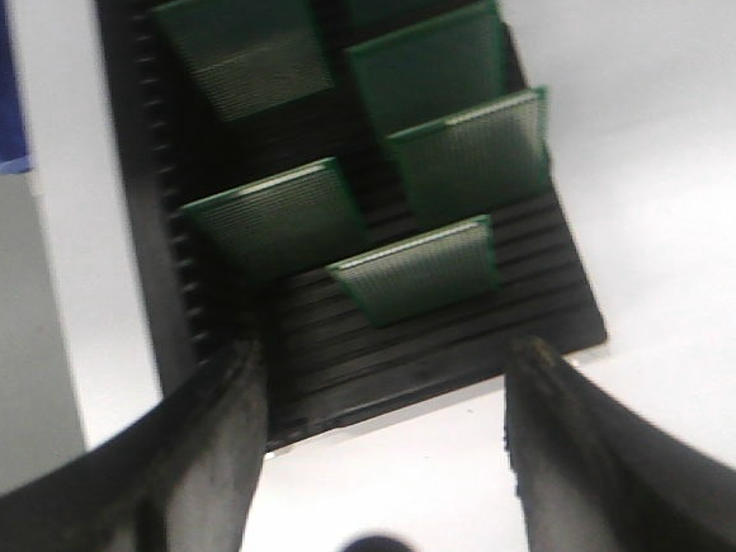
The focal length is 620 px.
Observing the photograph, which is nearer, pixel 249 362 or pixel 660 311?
pixel 249 362

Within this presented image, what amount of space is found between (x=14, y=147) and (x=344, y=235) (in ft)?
2.205

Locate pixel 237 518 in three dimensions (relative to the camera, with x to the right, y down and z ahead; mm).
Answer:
(-22, 40, 108)

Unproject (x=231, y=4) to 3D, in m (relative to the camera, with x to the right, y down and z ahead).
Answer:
(-0.057, -0.114, 0.257)

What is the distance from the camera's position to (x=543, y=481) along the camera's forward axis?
0.333 ft

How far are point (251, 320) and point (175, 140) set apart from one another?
0.294 feet

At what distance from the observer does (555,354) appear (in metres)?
0.111

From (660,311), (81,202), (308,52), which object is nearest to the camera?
(308,52)

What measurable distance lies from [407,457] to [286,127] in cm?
17.6

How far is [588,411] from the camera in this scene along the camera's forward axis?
0.292 ft

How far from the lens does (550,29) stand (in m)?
0.336

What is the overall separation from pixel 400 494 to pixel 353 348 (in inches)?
3.04

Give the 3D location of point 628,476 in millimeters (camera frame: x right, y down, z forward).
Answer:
(30, 23, 73)

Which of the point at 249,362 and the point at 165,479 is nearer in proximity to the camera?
the point at 165,479

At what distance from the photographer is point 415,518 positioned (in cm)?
31.1

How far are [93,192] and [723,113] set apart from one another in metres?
0.338

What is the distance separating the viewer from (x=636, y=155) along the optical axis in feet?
1.063

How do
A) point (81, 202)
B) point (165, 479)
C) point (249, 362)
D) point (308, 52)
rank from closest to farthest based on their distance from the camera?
point (165, 479) → point (249, 362) → point (308, 52) → point (81, 202)

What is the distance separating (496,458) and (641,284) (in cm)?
11.4

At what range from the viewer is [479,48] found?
0.820 feet

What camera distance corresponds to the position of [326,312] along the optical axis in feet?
0.991

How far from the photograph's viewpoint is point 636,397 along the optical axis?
0.311m

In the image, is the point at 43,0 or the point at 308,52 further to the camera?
the point at 43,0
